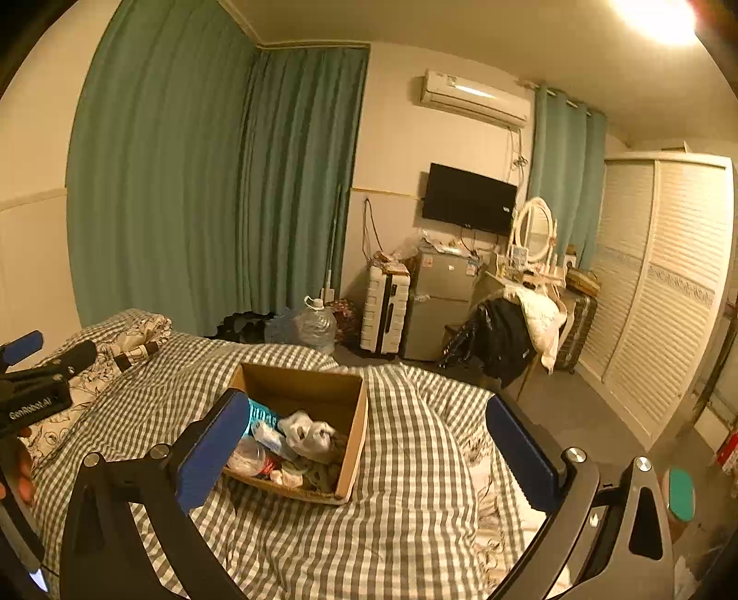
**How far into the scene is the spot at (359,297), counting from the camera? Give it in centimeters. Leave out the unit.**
232.3

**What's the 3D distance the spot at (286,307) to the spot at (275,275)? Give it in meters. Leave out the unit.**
0.302

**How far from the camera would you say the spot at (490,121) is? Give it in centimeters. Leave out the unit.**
176.4

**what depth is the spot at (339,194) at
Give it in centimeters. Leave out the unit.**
207.8

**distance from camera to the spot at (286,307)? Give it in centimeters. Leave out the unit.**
240.0

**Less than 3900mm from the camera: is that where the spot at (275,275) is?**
Yes

